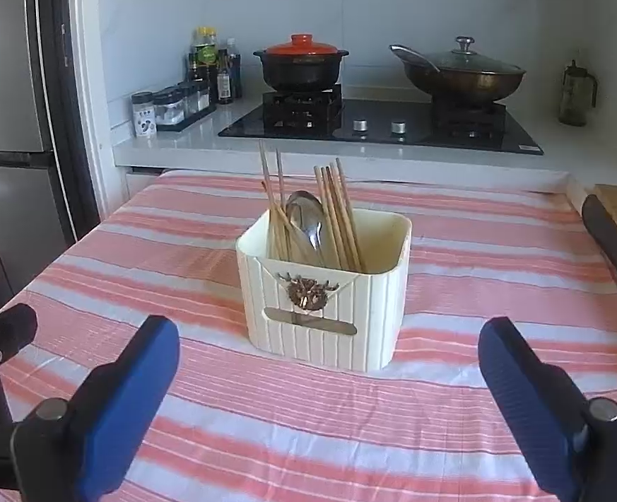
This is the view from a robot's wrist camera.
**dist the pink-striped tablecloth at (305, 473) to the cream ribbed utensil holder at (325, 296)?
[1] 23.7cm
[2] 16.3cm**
[2]

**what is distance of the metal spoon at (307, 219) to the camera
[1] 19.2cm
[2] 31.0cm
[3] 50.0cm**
[3]

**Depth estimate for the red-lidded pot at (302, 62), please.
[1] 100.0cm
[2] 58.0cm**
[1]

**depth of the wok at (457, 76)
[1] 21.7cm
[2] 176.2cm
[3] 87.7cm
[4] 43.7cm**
[3]

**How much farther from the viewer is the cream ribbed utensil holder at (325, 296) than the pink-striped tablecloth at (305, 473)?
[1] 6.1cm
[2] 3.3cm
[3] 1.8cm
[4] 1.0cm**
[1]

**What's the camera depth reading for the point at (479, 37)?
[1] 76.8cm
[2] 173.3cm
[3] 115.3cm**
[3]

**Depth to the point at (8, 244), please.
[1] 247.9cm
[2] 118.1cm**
[2]

